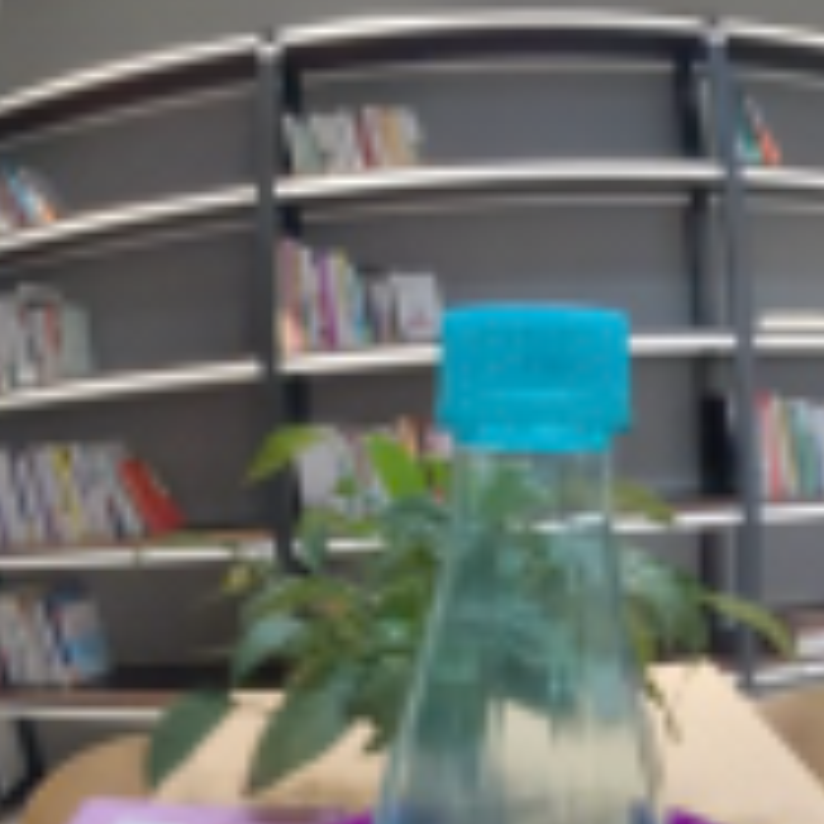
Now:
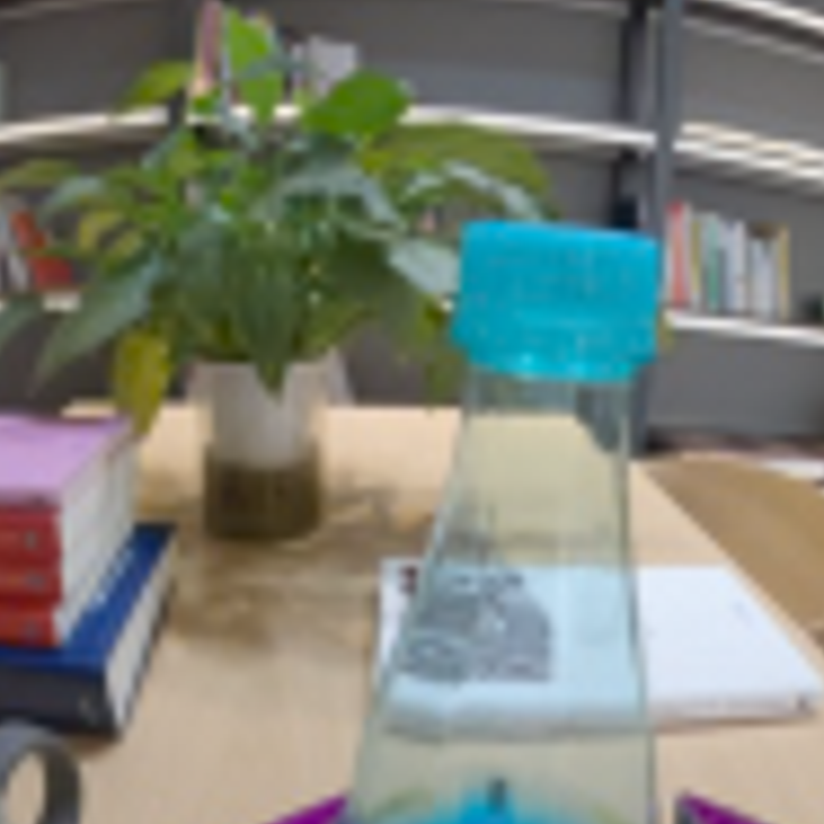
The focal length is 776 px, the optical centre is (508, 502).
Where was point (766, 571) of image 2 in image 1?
out of view
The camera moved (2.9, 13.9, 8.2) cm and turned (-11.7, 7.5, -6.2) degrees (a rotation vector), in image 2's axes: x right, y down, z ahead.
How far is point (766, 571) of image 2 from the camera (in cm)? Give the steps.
Same point in image 1: out of view, so can't triangulate
Estimated depth: about 83.3 cm
